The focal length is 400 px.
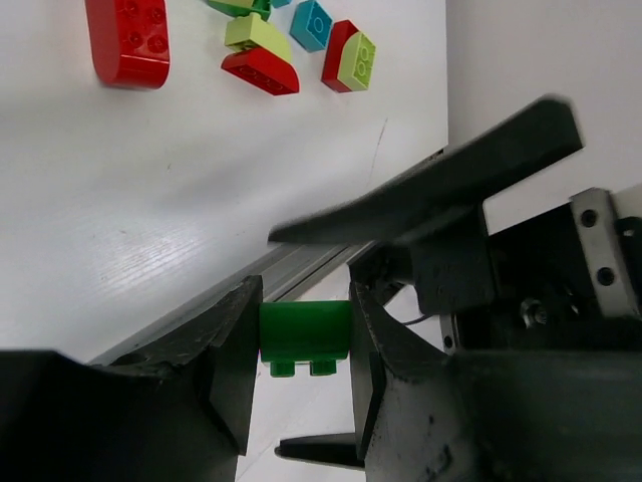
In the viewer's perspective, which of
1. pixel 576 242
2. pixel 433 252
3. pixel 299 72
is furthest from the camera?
pixel 299 72

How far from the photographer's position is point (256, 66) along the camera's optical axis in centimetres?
30.8

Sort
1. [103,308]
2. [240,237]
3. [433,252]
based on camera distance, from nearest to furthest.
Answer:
[433,252]
[103,308]
[240,237]

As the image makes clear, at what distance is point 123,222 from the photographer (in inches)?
10.85

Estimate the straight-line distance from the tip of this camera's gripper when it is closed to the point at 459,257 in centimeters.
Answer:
7.4

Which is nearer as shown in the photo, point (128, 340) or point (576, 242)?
point (576, 242)

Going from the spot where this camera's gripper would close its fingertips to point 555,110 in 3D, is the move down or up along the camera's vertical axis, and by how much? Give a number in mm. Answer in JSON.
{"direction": "up", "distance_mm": 60}

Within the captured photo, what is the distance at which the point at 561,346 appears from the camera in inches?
5.52

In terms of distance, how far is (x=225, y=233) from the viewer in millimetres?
348

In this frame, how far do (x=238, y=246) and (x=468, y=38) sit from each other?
0.570 metres

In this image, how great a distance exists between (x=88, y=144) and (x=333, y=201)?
272 millimetres

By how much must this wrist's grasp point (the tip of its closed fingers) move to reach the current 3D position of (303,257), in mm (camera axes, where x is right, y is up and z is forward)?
(-14, 2, 302)

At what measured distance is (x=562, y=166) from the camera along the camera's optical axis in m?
0.656

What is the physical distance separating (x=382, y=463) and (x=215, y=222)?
28.8 centimetres

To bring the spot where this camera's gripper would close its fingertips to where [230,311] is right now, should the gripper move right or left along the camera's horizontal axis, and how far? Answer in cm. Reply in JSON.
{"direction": "left", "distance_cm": 1.9}

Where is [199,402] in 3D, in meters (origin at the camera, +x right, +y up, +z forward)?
(-0.022, -0.029, 0.071)

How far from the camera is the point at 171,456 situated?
0.211ft

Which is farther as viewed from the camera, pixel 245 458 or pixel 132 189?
pixel 245 458

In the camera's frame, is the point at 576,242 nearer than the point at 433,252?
Yes

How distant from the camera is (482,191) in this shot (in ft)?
0.468

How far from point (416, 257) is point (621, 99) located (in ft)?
1.906

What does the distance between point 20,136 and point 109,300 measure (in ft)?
0.384

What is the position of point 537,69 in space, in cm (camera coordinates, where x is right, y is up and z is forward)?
(34.5, 27.9, 62.3)

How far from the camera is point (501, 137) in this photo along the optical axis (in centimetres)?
13.7

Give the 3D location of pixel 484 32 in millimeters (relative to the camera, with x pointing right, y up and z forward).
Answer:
(271, 352, 648)

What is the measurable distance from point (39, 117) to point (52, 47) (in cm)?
4.2

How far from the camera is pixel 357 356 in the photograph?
0.100m
